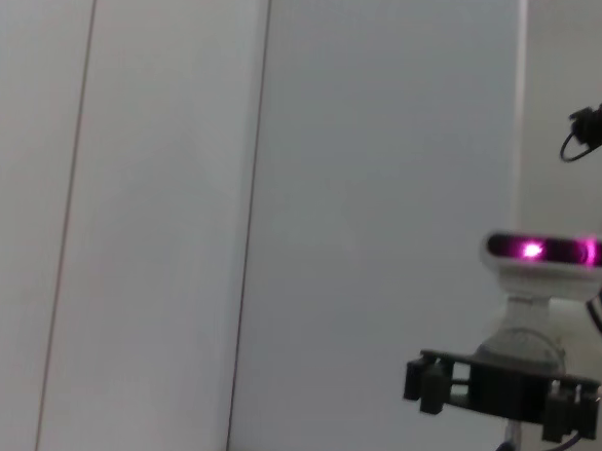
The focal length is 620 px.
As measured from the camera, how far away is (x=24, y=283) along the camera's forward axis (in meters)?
0.57

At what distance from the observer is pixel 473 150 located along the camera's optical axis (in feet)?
2.84

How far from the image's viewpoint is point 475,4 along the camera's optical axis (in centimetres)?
90.7

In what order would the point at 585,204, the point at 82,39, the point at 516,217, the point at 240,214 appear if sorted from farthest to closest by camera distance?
the point at 585,204, the point at 240,214, the point at 516,217, the point at 82,39

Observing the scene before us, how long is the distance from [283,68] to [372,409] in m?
0.54

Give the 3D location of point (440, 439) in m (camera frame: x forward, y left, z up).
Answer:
(0.824, -0.182, -0.280)

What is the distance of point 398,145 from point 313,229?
17.4cm

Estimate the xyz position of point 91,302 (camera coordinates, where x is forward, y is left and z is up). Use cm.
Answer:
(65.3, 21.8, -8.0)

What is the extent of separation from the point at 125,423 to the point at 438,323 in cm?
41.6

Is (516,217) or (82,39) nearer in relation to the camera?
(82,39)

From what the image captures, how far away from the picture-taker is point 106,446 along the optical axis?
2.228ft

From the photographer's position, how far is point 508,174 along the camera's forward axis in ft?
2.77

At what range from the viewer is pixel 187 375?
82.4cm

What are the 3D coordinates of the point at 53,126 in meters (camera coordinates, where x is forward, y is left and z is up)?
(0.601, 0.236, 0.094)

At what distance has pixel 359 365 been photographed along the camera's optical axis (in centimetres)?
87.4

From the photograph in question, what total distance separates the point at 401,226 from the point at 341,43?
0.31 metres

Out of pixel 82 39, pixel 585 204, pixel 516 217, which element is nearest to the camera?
pixel 82 39

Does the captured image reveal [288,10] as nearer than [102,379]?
No

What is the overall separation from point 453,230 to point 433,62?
25.1 centimetres

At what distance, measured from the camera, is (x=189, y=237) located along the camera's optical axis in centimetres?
82.5

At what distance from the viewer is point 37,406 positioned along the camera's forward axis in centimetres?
58.9

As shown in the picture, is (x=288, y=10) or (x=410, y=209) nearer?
(x=410, y=209)

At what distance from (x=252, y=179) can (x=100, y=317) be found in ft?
1.29
